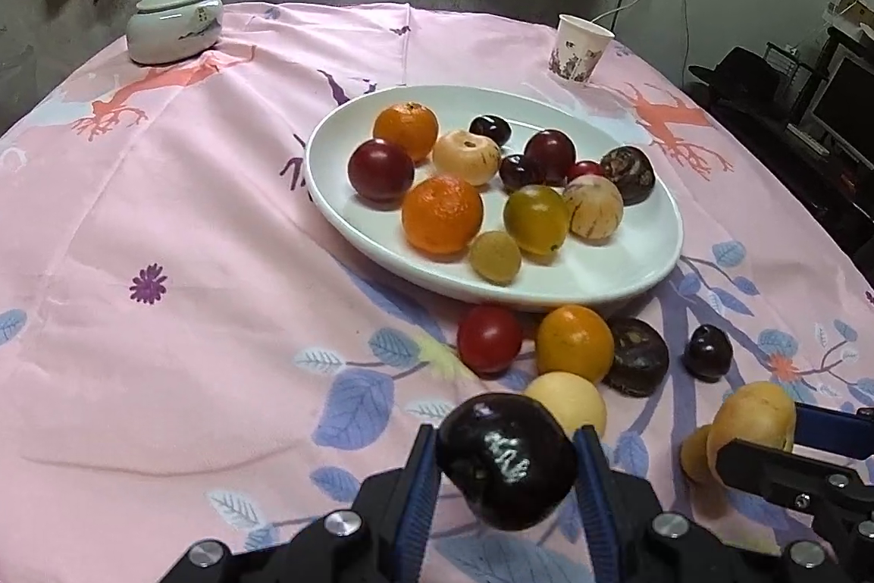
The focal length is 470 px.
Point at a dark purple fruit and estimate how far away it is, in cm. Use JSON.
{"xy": [505, 471], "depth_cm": 10.2}
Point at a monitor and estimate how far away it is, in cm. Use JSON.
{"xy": [872, 117], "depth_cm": 104.2}
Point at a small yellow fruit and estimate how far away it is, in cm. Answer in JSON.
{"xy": [693, 452], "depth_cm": 19.9}
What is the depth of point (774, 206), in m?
0.426
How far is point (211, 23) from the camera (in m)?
0.402
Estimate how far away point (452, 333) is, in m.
0.232
